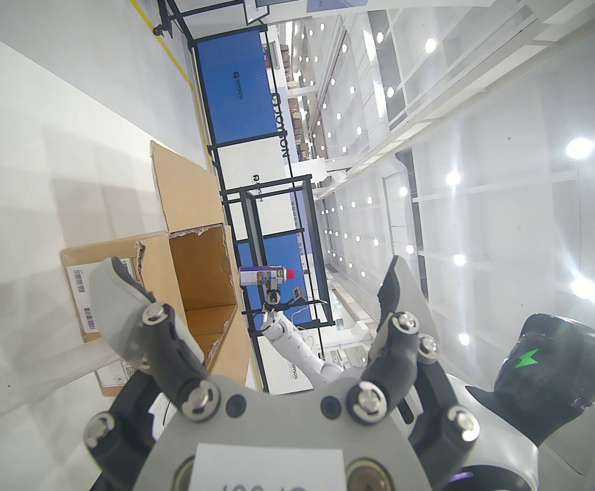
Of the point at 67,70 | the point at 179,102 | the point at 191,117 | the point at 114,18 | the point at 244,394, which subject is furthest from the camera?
the point at 191,117

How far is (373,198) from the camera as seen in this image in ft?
19.86

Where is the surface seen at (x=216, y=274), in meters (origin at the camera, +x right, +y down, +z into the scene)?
(-0.183, 0.067, 0.603)

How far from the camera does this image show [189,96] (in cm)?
283.6

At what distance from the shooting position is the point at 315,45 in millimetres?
5355

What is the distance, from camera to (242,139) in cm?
323.5

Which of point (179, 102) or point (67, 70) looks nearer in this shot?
point (67, 70)

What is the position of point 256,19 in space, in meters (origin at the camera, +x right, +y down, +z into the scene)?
(-0.318, -2.665, 2.407)

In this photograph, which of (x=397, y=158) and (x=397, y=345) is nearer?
(x=397, y=345)

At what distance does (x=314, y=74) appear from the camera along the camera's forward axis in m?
5.80

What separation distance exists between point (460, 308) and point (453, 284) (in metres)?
0.50

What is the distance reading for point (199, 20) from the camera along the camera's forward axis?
8.854 feet

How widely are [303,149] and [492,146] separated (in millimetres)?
4351

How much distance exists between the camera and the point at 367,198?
6.21 meters

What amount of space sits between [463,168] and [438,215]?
0.98 m

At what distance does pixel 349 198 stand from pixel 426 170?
248.1 centimetres

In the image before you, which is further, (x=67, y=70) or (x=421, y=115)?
(x=421, y=115)

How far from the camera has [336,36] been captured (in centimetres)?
468.2

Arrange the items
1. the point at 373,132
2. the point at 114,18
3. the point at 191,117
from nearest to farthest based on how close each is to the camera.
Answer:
the point at 114,18 → the point at 191,117 → the point at 373,132

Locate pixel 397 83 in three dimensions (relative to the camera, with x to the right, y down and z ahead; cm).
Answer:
(231.7, -340.0, 436.8)

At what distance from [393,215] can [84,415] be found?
242.29 inches

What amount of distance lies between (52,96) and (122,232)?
0.24 m

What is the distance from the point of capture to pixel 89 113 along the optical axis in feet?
1.24
